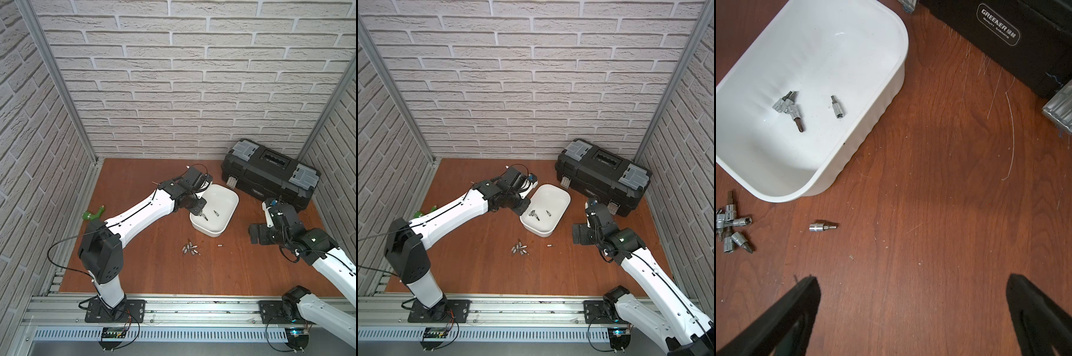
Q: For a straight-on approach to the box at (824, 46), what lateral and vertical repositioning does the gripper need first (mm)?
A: 139mm left, then 115mm up
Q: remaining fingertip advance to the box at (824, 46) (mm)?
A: About 282mm
